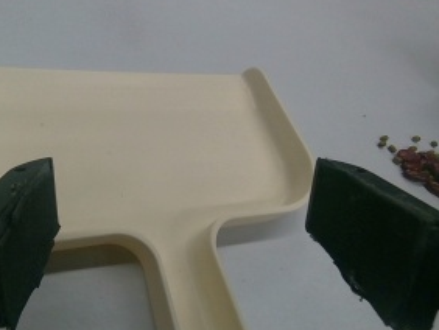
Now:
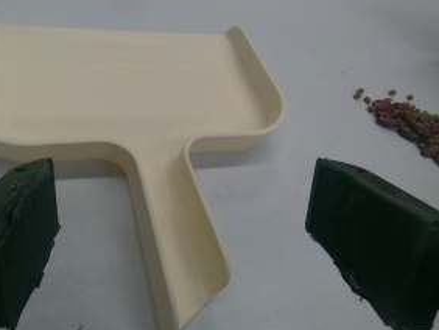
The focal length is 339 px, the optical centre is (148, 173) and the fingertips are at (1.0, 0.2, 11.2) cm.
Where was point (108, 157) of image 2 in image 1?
[119, 243]
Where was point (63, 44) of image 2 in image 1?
[62, 90]
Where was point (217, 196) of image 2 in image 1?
[243, 282]
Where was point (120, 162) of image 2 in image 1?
[134, 249]
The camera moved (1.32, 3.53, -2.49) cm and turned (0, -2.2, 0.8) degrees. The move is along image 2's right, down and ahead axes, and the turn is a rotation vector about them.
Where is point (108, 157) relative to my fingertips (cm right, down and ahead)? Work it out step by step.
In image 1: (119, 243)
Lens distortion: small
Without the rotation = (119, 243) rotated by (0, 2.2, -0.8) degrees = (133, 243)
Shift in y = 243 - 157 = 86 px
Pixels from centre = 243 - 173 = 70 px
Depth = (focal length * move down - pixels from centre * move ahead) / shift = (339 * 3.53 - 70 * (-2.49)) / 86 = (1196.67 - (-174.3)) / 86 = 1370.97 / 86 = 15.9 cm
Right of the camera = (x - centre x) * depth / focal length = (108 - 148) * 15.9 / 339 = -1.9 cm
Down from the camera = (y - centre y) * depth / focal length = (157 - 173) * 15.9 / 339 = -0.8 cm
From the fingertips = (right, down, depth) - fingertips = (-1.9, -0.8, 15.9) - (1.0, 0.2, 11.2) = (-2.9, -1.0, 4.7) cm
Is that point where the fingertips would close? no
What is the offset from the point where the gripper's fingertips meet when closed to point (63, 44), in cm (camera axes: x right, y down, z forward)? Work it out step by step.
In image 1: (62, 90)
Lens distortion: small
Without the rotation = (62, 90) rotated by (0, 2.2, -0.8) degrees = (75, 92)
Shift in y = 92 - 44 = 48 px
Pixels from centre = 92 - 173 = -81 px
Depth = (focal length * move down - pixels from centre * move ahead) / shift = (339 * 3.53 - (-81) * (-2.49)) / 48 = (1196.67 - 201.69) / 48 = 994.98 / 48 = 20.7 cm
Right of the camera = (x - centre x) * depth / focal length = (63 - 148) * 20.7 / 339 = -5.2 cm
Down from the camera = (y - centre y) * depth / focal length = (44 - 173) * 20.7 / 339 = -7.9 cm
From the fingertips = (right, down, depth) - fingertips = (-5.2, -7.9, 20.7) - (1.0, 0.2, 11.2) = (-6.2, -8.1, 9.5) cm
Is that point where the fingertips would close? no
